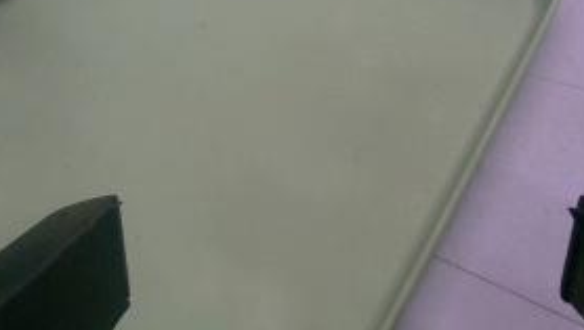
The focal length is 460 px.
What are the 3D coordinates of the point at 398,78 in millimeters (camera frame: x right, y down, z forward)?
(50, -40, 214)

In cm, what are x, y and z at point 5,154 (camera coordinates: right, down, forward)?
(-15.7, -0.6, 25.3)

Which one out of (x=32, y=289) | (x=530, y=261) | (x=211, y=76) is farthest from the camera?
(x=211, y=76)

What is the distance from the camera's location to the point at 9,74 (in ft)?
0.943

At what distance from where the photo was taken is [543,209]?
0.172 metres

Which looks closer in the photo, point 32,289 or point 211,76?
point 32,289

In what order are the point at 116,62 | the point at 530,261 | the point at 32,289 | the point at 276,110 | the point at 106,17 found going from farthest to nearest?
the point at 106,17 > the point at 116,62 > the point at 276,110 > the point at 530,261 > the point at 32,289

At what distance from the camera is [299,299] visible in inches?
6.86

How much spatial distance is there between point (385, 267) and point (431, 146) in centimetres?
5.7

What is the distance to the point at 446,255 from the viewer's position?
17.2 centimetres

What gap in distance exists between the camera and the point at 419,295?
0.167 m

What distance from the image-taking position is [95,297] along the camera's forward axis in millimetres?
80

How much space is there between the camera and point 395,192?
187 millimetres

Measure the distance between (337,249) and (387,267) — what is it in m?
0.021

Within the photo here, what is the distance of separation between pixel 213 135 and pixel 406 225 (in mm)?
102

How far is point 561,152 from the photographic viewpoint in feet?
0.597

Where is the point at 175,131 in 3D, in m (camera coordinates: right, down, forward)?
(-0.058, -0.017, 0.231)

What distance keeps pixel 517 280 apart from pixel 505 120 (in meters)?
0.070

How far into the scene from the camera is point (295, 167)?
0.204 meters

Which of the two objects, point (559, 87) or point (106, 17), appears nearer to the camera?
point (559, 87)

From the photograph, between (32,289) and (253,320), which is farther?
(253,320)

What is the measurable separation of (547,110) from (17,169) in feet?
0.856

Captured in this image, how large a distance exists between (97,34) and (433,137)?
0.213 meters
